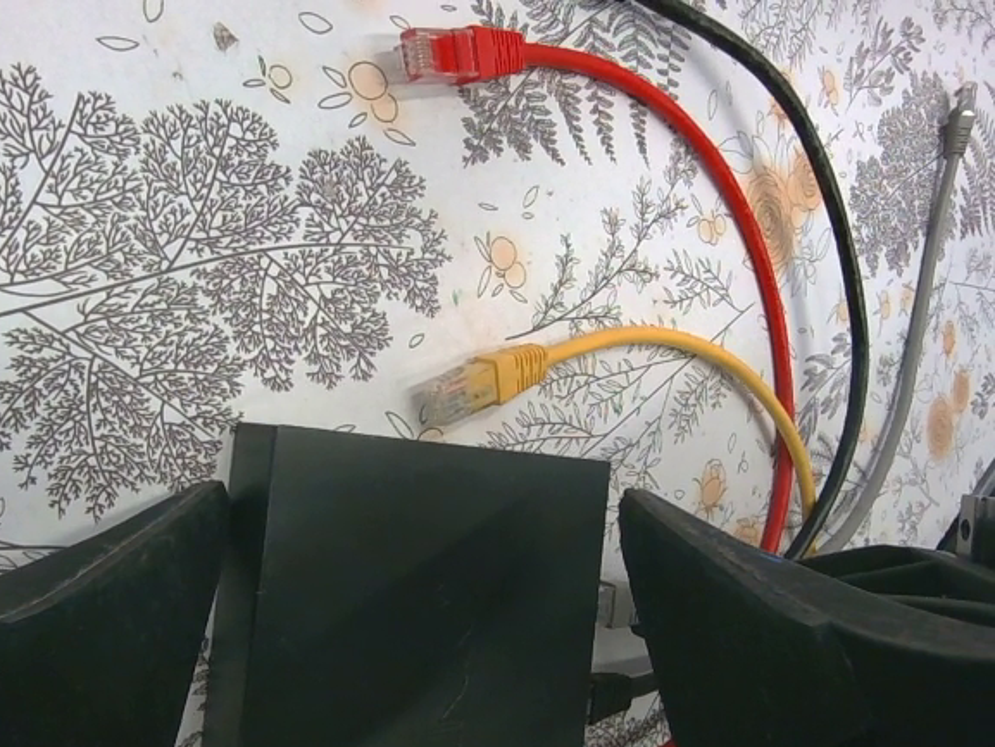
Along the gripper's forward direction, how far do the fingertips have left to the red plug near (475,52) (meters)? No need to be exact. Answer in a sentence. Along the gripper's pointing direction, the red plug near (475,52) lies ahead of the fingertips by 0.10 m.
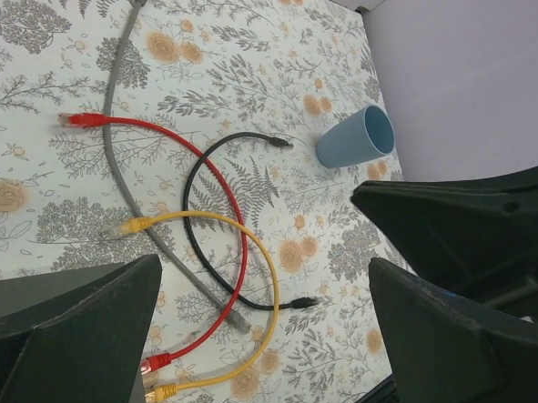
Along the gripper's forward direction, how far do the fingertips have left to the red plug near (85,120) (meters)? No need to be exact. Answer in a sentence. Along the gripper's pointing direction, the red plug near (85,120) lies ahead of the fingertips by 0.21 m.
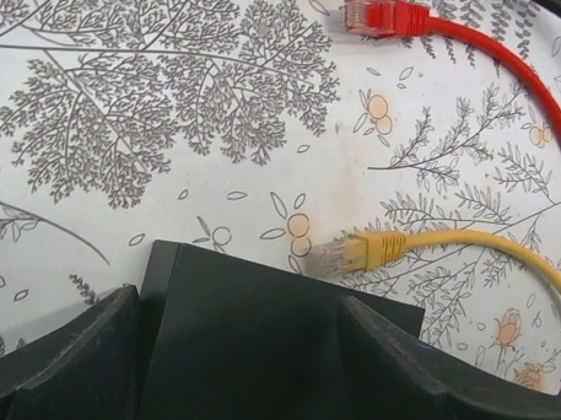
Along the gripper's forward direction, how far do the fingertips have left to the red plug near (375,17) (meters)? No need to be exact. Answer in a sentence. Along the gripper's pointing direction, the red plug near (375,17) lies ahead of the fingertips by 0.10 m.
